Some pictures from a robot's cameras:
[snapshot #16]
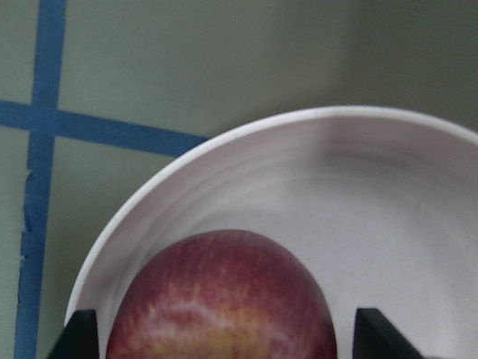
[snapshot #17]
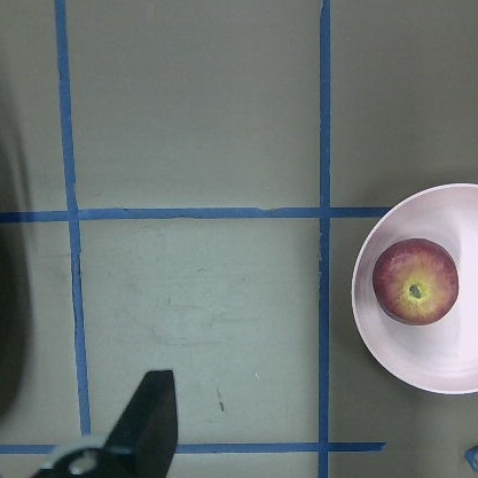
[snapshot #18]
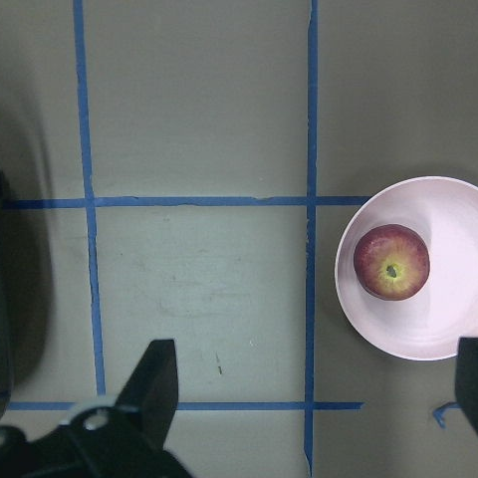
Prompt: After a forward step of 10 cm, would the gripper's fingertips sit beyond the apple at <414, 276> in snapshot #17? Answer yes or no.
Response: No.

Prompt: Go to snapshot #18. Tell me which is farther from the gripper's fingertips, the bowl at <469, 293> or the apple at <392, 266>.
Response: The bowl.

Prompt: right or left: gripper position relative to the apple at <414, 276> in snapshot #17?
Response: Left.

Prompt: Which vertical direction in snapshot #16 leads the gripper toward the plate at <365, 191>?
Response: Up.

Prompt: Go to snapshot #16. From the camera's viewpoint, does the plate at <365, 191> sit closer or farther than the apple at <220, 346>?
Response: Farther.

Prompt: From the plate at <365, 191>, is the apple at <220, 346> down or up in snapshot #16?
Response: Down.

